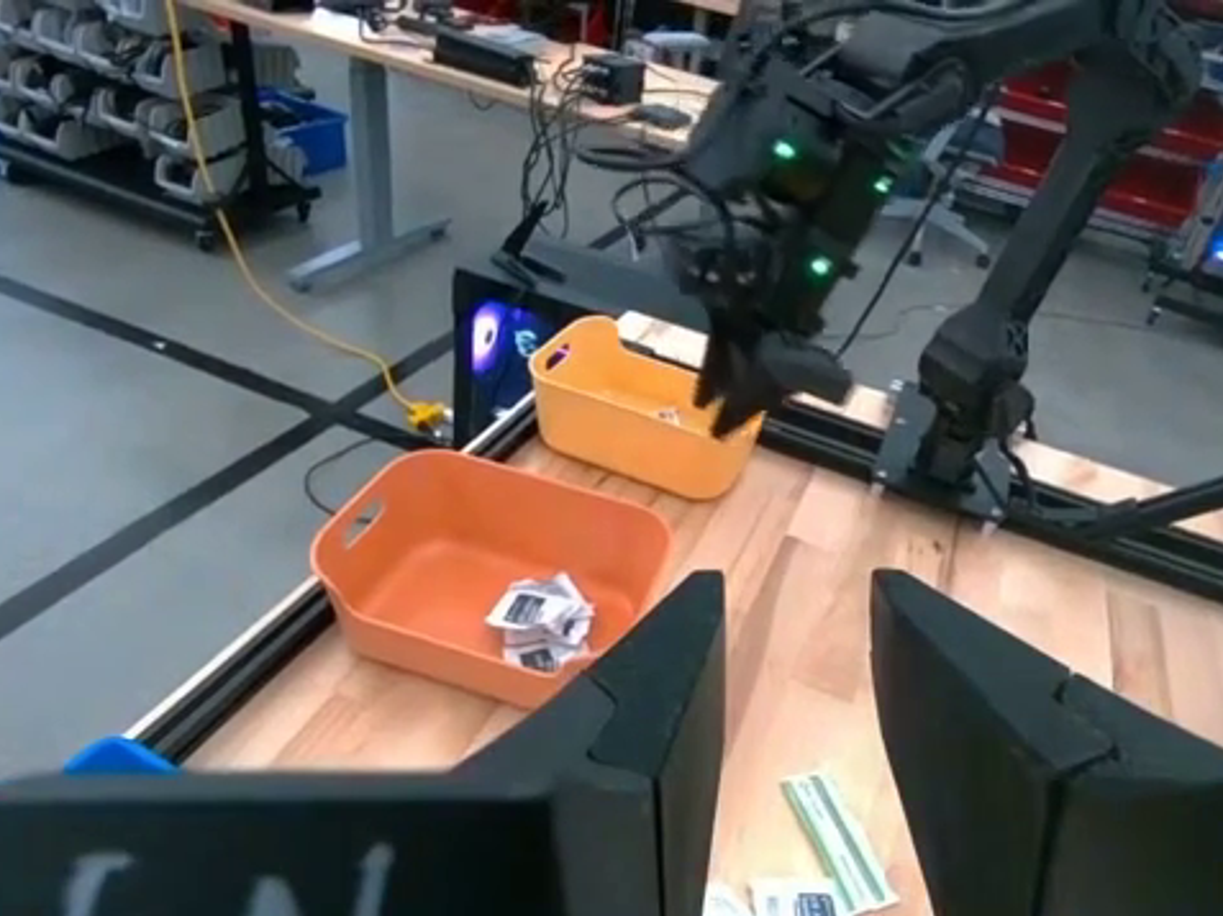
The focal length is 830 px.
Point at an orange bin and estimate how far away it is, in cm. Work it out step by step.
Location: (455, 527)
Edges: (448, 680), (516, 470)
Size in pixels = sqrt((516 - 448)**2 + (680 - 470)**2) = 221 px
True size ~ 15.3 cm
Distance = focal length * true size / size in pixels = 830 * 15.3 / 221 = 57.5 cm
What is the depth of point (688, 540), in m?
0.680
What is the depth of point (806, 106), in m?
0.445
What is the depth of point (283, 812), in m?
0.033
